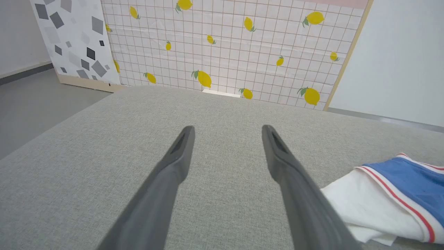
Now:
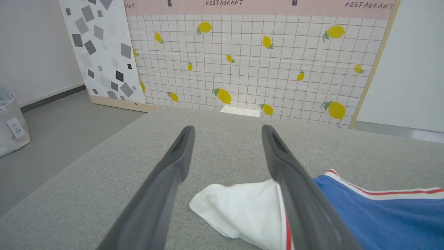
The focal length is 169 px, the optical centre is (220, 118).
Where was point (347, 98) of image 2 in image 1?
[321, 85]
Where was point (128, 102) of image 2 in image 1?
[101, 82]
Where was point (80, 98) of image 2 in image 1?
[47, 77]
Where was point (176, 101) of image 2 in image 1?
[154, 82]
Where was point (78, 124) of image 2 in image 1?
[45, 105]
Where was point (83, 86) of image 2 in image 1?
[50, 64]
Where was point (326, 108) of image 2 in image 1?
[302, 94]
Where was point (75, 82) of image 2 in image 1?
[41, 60]
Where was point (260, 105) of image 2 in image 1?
[240, 89]
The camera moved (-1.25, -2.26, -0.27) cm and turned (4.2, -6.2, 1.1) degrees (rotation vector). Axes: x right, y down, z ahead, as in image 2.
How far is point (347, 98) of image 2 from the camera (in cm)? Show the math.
In image 1: (321, 85)
Lens distortion: small
Without the rotation = (321, 85) rotated by (-4.2, 6.2, -1.1) degrees = (346, 94)
Disparity in y = 94 - 98 = -4 px, too small to triangulate
Depth by eye ≈ 80.5 cm
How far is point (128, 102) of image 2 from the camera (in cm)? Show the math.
In image 1: (101, 82)
Lens distortion: small
Without the rotation = (101, 82) rotated by (-4.2, 6.2, -1.1) degrees = (127, 99)
Disparity in y = 99 - 102 = -3 px, too small to triangulate
Depth by eye ≈ 126.7 cm
